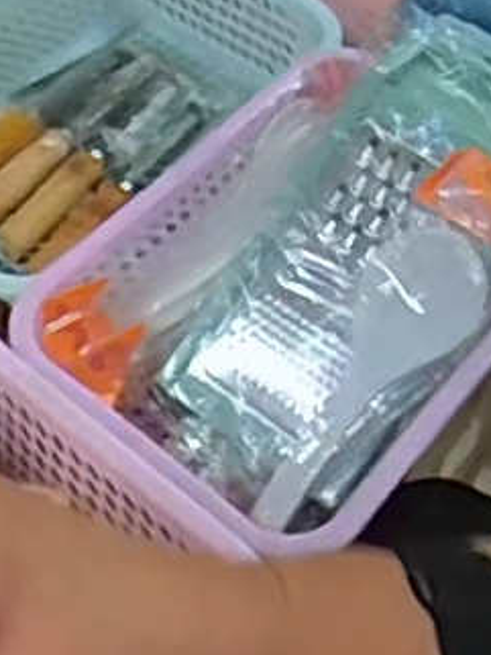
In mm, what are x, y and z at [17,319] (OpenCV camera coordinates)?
(-120, -5, 632)

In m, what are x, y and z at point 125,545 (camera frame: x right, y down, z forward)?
(-0.027, 0.049, 0.274)

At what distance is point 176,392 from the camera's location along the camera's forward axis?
659mm

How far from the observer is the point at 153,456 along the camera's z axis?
586 millimetres

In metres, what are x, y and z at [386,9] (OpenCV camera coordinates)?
(0.094, -0.213, 0.772)

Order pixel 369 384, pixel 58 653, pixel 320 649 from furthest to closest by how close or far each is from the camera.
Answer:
1. pixel 369 384
2. pixel 320 649
3. pixel 58 653

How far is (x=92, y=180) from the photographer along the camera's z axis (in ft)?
2.487

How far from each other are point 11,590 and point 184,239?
440mm

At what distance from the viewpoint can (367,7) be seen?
781 millimetres

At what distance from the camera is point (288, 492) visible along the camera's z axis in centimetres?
62.5

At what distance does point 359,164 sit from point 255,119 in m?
0.087

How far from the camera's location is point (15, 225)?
74.9 centimetres

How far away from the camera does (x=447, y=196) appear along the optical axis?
2.084ft

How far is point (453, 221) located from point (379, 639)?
14.98 inches

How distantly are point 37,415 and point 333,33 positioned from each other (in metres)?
0.329

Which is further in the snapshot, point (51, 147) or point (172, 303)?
point (51, 147)

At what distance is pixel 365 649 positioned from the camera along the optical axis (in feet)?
0.924

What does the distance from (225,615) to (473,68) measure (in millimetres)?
464

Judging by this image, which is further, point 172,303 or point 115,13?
point 115,13

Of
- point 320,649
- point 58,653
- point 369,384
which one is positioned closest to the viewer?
point 58,653

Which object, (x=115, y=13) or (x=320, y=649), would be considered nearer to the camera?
(x=320, y=649)

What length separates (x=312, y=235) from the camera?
25.92 inches

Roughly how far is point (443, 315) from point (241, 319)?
0.118 m
